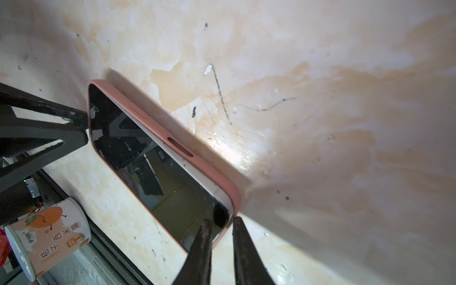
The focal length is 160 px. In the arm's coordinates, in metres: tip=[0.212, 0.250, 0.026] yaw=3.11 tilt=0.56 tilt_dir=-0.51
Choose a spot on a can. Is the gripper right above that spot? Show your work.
Can: pixel (49, 234)
Going straight down, the gripper lands at: (220, 225)
Error right in the picture ~ -0.236 m
Error up in the picture ~ -0.092 m
Picture right, in the arm's axes = (cos(yaw), sin(yaw)) = (cos(3.11), sin(3.11)) = (-1.000, 0.032)
Picture up, in the arm's axes = (-sin(yaw), cos(yaw)) = (-0.032, -1.000)
Move = error right * picture right + error up * picture up = -0.236 * (-1.000, 0.032) + (-0.092) * (-0.032, -1.000) = (0.239, 0.084) m
Goal = tip + move = (0.212, 0.250) + (0.239, 0.084) = (0.451, 0.334) m
Length of the move = sqrt(0.239**2 + 0.084**2) = 0.253 m
Lined up (within 0.02 m)? 0.253 >= 0.02, so no
